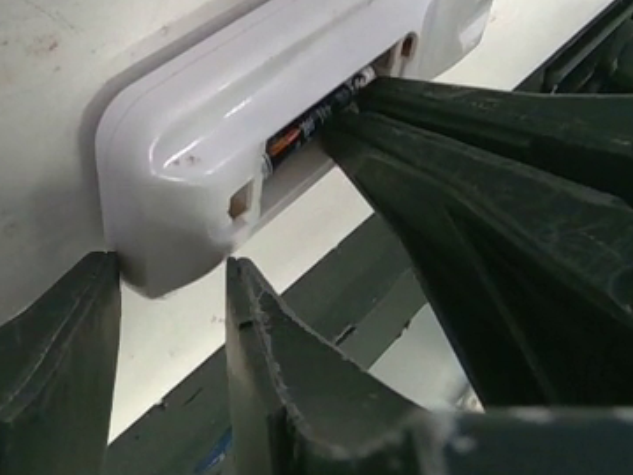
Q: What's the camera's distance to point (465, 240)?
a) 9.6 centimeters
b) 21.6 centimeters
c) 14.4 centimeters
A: c
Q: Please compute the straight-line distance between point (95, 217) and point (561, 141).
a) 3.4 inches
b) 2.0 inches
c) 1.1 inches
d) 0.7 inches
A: a
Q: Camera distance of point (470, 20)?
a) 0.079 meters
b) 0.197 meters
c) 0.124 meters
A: b
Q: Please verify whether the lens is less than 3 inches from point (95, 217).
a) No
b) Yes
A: a
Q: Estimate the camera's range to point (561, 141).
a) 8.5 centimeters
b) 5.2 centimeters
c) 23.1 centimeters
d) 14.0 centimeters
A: d
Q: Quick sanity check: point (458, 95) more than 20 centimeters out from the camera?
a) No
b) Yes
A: a
